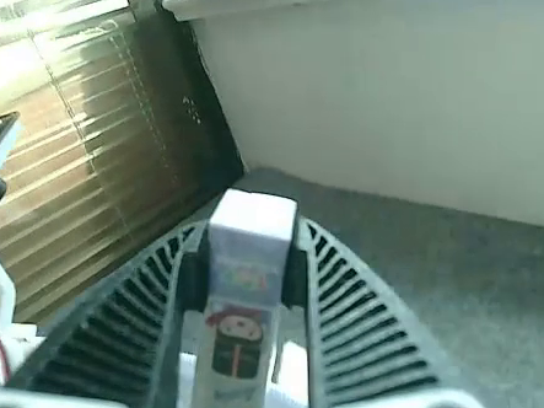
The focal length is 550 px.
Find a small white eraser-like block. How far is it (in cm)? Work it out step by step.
Pixel: (241, 296)
Endpoints: (205, 306), (278, 315)
Size in the image = √((278 - 205)² + (315 - 306)²) = 74 px
Physical size ≈ 1.6 cm
Depth = focal length · physical size / size in the image = 550 · 1.6 / 74 = 11.9 cm
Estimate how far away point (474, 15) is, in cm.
46.7
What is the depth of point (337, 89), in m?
0.62
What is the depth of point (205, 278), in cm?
11.7
